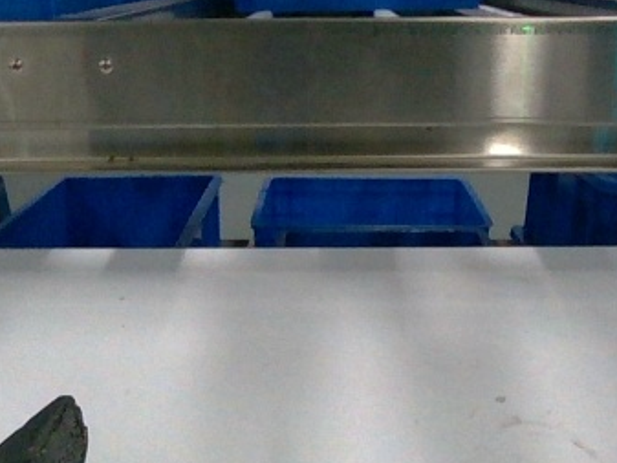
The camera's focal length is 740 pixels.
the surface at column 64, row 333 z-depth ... 48.1 centimetres
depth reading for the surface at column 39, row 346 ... 47.0 centimetres
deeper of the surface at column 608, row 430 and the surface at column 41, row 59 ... the surface at column 41, row 59
